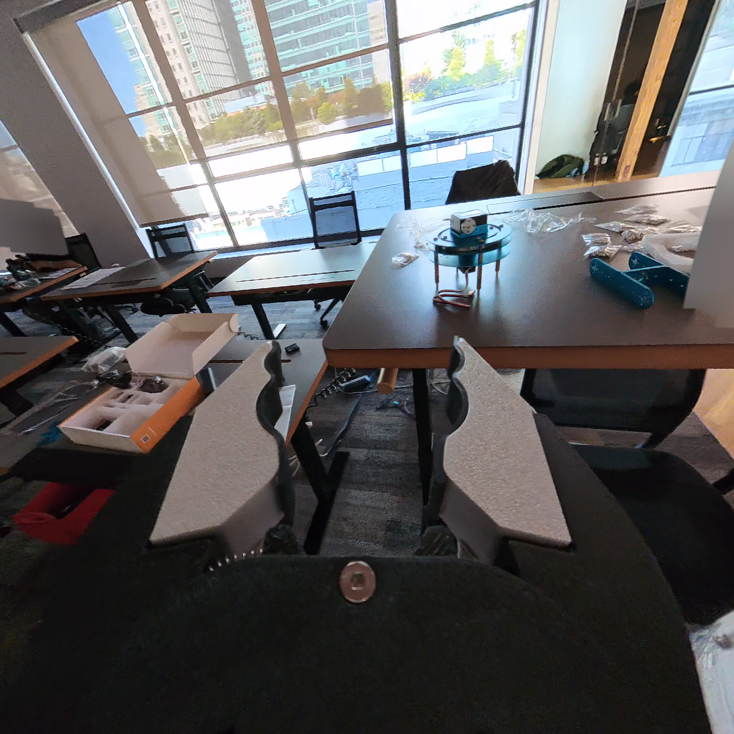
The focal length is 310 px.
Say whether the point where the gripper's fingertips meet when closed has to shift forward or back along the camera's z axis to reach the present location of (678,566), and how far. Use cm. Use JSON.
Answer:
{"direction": "forward", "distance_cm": 51.7}

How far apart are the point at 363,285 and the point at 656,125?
10.981ft

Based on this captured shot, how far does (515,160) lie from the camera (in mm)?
3225

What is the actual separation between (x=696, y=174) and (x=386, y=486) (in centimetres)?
146.8

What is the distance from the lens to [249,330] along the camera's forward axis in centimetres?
308.4

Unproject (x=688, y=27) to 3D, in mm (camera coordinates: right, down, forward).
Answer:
(2138, -2257, 2049)

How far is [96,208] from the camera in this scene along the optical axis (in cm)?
408.2

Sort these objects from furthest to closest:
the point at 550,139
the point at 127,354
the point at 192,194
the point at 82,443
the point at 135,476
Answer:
the point at 192,194 > the point at 550,139 > the point at 127,354 > the point at 82,443 > the point at 135,476

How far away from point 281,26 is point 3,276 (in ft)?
11.778

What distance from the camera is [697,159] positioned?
9.670ft

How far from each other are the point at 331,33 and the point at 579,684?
4.269 metres

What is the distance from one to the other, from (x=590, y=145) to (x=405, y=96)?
177.1cm

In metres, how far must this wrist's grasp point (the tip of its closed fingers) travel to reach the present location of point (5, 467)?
1.515

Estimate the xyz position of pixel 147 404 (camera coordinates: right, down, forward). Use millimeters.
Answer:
(-788, 135, 1105)

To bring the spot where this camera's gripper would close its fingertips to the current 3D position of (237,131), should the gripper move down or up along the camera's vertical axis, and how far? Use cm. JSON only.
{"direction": "up", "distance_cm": 268.5}

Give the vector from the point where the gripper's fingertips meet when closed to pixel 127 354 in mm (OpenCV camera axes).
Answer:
(-945, -33, 1063)

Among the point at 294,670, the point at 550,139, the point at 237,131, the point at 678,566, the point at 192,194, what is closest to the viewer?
the point at 294,670

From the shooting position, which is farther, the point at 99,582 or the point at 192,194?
the point at 192,194

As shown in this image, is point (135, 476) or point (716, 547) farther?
point (716, 547)

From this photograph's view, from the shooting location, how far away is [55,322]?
3.095m

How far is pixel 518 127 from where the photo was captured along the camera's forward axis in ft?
9.923

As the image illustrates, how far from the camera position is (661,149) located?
2.439 meters

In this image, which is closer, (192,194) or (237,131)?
(237,131)

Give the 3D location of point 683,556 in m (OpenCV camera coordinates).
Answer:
(0.702, 0.421, 0.683)

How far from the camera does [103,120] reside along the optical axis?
360.2cm

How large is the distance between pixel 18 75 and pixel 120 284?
3.211 meters

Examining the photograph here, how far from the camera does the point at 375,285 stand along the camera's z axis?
0.551m
